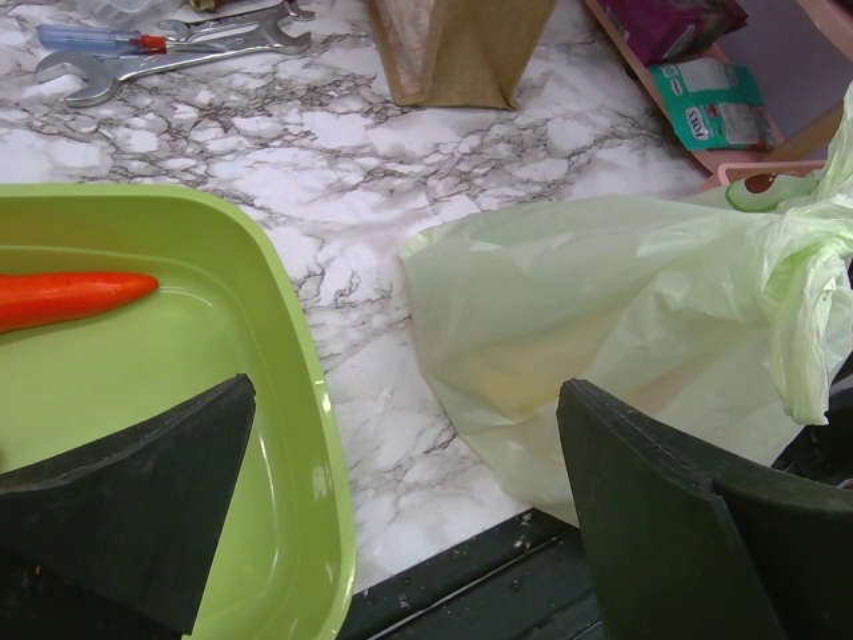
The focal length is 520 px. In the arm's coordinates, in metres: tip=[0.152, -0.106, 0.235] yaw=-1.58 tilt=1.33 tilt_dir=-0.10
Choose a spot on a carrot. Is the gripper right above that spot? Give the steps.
Carrot: pixel (40, 299)
Where the gripper would land: (318, 477)
Offset right in the picture ≈ -0.167 m
Offset up in the picture ≈ 0.098 m
Picture right, in the arm's axes = (cos(yaw), sin(yaw)) = (cos(-1.58), sin(-1.58)) = (-0.009, -1.000)
Picture up, in the arm's axes = (-sin(yaw), cos(yaw)) = (1.000, -0.009)
Move = offset right × picture right + offset up × picture up = -0.167 × (-0.009, -1.000) + 0.098 × (1.000, -0.009) = (0.100, 0.166) m
Target = tip + move = (0.152, -0.106) + (0.100, 0.166) = (0.252, 0.060) m
Length of the move = √(0.100² + 0.166²) = 0.194 m
Lined up (within 0.02 m)? 0.194 ≥ 0.02, so no
